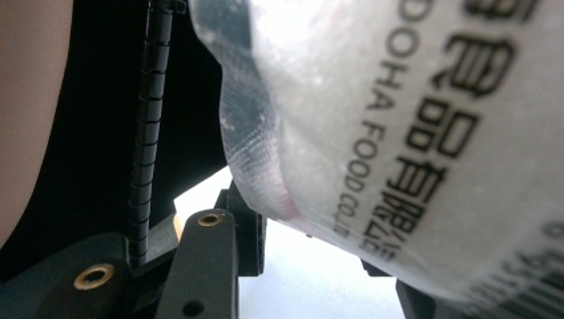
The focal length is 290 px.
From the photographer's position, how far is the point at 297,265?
266 millimetres

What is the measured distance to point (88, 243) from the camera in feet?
0.876

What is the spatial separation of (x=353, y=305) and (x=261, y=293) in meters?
0.082

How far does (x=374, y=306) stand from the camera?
21.6 centimetres

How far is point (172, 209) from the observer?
0.419 metres

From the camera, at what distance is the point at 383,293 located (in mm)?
221

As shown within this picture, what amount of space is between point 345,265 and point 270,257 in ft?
0.242

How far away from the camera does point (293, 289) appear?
0.251 m

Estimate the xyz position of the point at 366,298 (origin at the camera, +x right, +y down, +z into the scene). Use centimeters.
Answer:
(6.6, 10.8, 22.3)

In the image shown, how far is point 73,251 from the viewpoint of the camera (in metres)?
0.264

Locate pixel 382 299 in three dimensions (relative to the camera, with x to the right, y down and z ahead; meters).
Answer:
(0.076, 0.107, 0.218)

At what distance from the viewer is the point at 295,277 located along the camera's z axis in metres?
0.258

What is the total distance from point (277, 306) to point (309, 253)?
0.054m

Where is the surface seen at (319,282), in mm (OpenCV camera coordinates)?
(33, 105, 246)

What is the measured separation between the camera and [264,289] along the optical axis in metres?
0.261
